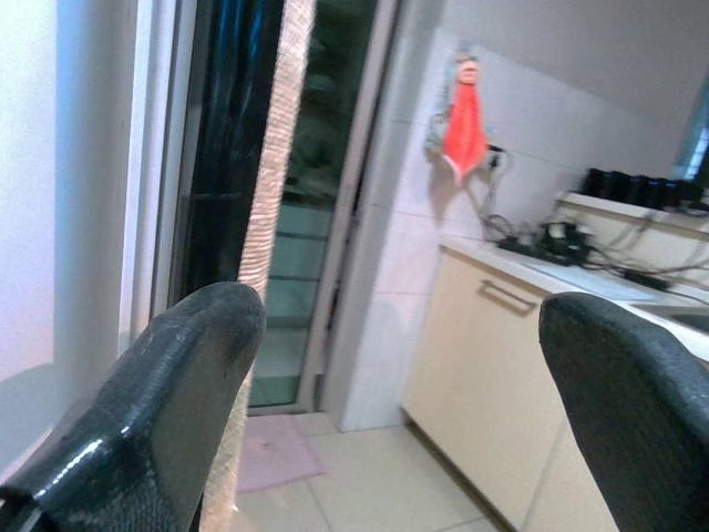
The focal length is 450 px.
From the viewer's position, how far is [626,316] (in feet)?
0.26

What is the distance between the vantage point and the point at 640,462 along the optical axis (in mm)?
69

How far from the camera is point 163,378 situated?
0.208ft

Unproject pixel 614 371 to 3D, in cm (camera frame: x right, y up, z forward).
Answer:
(4.3, -1.8, 7.5)

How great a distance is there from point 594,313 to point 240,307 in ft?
0.23

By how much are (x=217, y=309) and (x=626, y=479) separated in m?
0.07

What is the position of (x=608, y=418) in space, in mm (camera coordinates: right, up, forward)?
(43, -27, 77)

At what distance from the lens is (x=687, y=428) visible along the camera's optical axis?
0.06m

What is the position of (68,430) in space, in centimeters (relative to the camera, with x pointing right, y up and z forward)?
(-3.8, -2.2, 5.8)

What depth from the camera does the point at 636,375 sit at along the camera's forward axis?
2.73 inches

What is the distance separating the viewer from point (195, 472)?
2.85 inches

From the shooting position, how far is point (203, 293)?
0.296 feet

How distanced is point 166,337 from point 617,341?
7.4 centimetres

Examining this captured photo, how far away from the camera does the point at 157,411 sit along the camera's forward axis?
0.06 m

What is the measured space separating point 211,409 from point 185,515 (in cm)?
1.6

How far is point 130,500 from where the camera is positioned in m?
0.06
